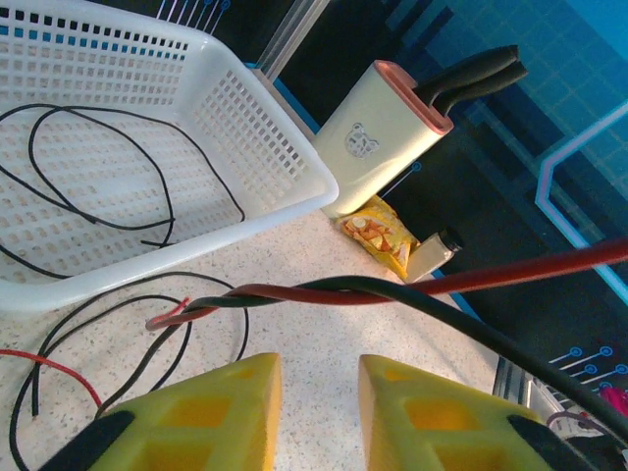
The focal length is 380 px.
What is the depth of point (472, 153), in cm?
65.7
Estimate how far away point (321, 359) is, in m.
0.408
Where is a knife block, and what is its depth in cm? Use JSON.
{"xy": [383, 127], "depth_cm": 49.6}
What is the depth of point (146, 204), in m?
0.377
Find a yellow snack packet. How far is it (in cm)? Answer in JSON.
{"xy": [376, 226], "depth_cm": 58.0}
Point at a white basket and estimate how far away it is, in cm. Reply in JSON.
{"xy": [69, 53], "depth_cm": 35.4}
